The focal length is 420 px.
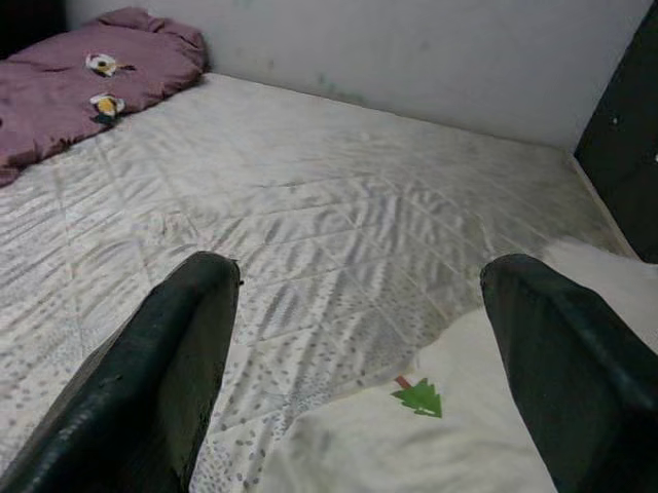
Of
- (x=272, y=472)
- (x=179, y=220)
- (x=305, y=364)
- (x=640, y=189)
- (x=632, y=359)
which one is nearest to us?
(x=632, y=359)

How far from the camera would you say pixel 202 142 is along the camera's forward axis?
100.9 centimetres

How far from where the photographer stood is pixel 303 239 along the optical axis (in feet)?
2.454

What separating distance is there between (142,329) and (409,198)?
0.891m

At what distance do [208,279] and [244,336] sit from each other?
496 millimetres

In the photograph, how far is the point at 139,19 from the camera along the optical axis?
1380mm

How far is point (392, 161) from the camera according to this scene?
1066 mm

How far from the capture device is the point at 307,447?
39.0 centimetres

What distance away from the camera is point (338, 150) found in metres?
1.079

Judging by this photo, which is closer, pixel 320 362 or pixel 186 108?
pixel 320 362

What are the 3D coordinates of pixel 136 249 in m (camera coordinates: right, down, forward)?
(-0.308, 0.011, 0.669)

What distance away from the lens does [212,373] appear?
0.086 metres

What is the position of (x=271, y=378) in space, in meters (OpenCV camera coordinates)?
(-0.070, 0.166, 0.513)

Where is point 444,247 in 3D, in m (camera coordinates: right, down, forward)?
(0.217, 0.009, 0.794)

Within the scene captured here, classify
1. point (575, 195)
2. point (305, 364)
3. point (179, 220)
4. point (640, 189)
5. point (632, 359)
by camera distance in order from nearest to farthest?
point (632, 359)
point (305, 364)
point (179, 220)
point (640, 189)
point (575, 195)

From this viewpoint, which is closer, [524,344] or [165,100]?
[524,344]

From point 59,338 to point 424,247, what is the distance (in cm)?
58.5

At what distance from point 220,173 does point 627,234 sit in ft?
2.891

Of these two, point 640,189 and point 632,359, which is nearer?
point 632,359

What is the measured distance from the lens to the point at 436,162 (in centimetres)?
109.7

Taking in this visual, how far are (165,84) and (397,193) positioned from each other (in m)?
0.764

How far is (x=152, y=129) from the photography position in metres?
1.027

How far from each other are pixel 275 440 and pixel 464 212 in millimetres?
641
